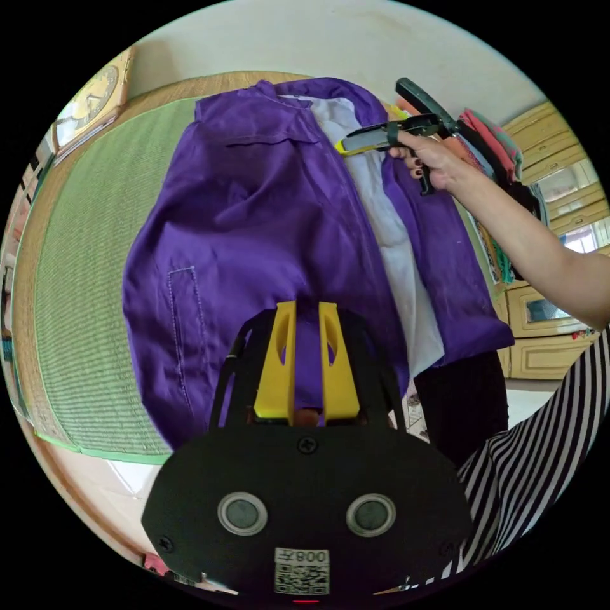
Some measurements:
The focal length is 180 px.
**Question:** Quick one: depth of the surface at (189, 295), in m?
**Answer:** 0.150

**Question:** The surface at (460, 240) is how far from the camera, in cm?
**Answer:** 27.3

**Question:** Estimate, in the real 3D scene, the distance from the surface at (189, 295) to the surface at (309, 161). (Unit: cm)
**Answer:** 22.8

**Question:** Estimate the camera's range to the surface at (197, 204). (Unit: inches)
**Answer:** 6.0

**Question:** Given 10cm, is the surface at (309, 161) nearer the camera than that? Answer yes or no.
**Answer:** no

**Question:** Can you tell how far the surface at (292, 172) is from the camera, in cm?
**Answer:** 18.8

